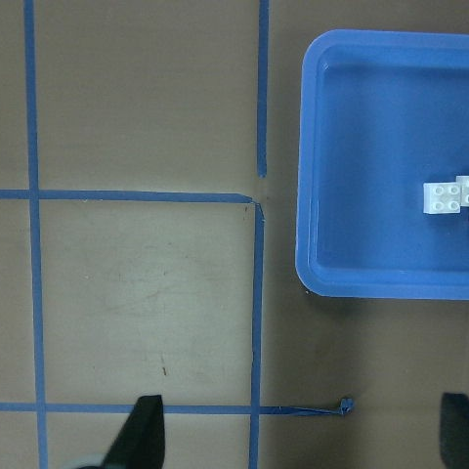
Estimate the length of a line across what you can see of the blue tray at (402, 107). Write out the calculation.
True span ≈ 26.3 cm
Opposite edges: (437, 298), (442, 34)
Span in pixels = √((442 - 437)² + (298 - 34)²) = 264 px
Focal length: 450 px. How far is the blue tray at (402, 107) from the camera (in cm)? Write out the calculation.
Distance = focal length · true span / span in pixels = 450 · 26.3 / 264 = 44.8 cm
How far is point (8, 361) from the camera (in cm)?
49.9
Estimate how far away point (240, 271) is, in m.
0.494
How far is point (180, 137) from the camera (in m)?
0.477
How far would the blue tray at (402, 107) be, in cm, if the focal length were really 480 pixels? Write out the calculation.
Distance = focal length · true span / span in pixels = 480 · 26.3 / 264 = 47.8 cm
